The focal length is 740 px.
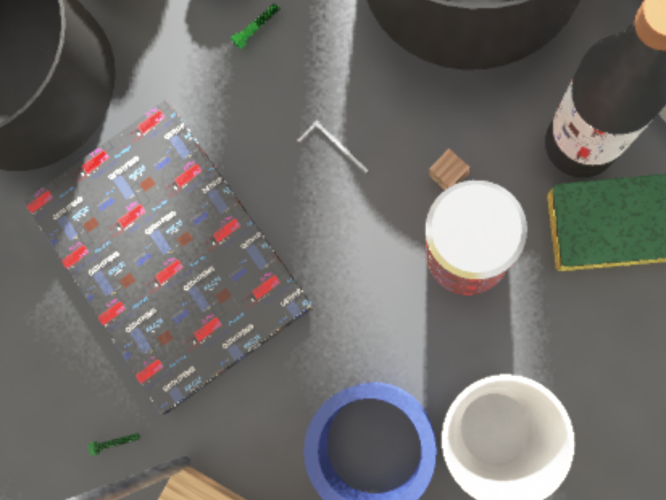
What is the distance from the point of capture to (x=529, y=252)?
1.930ft

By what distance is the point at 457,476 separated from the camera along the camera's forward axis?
1.565 ft

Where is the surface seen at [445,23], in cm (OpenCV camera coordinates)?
(8.3, -16.5, 53.7)

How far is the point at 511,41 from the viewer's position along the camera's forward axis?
0.565 m

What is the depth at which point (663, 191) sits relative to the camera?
552mm

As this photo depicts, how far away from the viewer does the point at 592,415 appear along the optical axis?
563 mm

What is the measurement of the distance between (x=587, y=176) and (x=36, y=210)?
45.8 cm

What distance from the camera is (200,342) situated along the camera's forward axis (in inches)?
23.46

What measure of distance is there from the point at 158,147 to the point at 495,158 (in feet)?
0.922

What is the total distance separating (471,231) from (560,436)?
152 mm

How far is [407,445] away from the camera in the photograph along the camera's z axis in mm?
578

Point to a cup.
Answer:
[508,441]

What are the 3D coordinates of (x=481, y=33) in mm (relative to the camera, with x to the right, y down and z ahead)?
(110, -161, 544)

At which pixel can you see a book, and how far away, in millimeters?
(166, 257), 610 millimeters

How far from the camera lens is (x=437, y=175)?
58.5 cm
